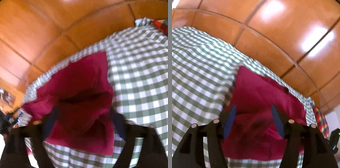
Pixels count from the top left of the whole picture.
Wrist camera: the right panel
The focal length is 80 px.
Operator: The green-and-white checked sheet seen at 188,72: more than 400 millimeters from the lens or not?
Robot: No.
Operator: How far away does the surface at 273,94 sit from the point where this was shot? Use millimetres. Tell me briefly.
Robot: Estimated at 282 millimeters.
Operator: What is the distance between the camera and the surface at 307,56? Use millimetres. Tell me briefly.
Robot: Its depth is about 410 millimeters.
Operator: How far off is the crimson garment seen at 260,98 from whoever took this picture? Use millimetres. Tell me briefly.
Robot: About 244 millimeters from the camera.
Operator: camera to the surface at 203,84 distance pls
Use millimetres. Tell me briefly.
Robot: It's about 194 millimeters away.
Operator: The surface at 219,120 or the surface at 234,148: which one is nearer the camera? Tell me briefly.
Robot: The closer one is the surface at 219,120.
